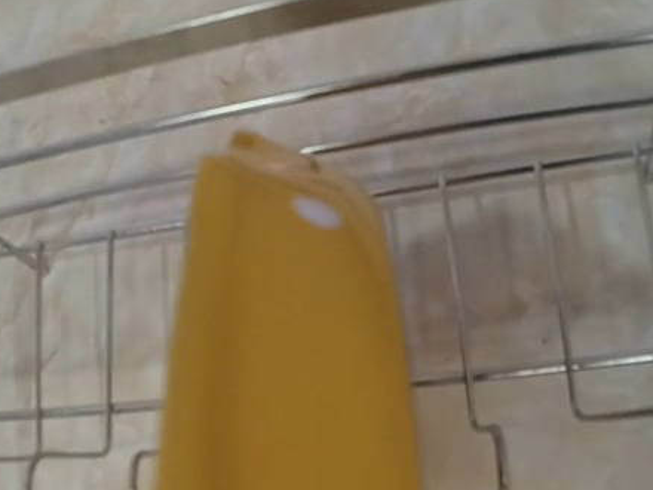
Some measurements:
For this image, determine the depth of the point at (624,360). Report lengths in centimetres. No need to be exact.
Its depth is about 23 centimetres.
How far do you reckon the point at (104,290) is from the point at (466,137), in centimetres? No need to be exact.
That's roughly 15 centimetres.
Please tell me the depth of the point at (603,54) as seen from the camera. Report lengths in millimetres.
About 257 millimetres.
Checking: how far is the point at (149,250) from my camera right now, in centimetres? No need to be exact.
Somewhere near 29 centimetres.
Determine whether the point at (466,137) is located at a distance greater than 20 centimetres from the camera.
yes
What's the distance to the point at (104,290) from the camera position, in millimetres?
Approximately 288 millimetres.
